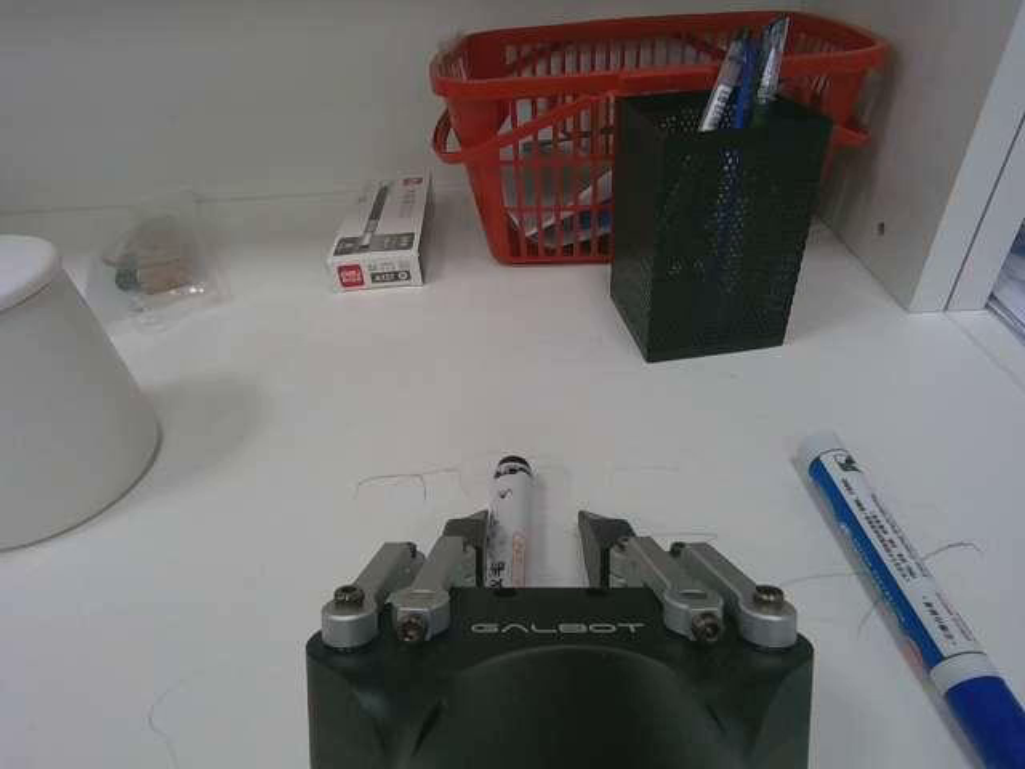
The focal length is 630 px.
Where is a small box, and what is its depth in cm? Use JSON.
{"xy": [381, 234], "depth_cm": 40.6}
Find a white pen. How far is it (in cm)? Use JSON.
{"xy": [513, 505], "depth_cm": 22.5}
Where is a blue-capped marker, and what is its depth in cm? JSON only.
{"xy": [889, 593], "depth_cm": 18.9}
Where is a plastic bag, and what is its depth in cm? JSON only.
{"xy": [152, 266], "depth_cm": 41.4}
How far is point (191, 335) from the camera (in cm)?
36.6
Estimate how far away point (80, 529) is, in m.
0.25
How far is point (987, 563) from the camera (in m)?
0.21
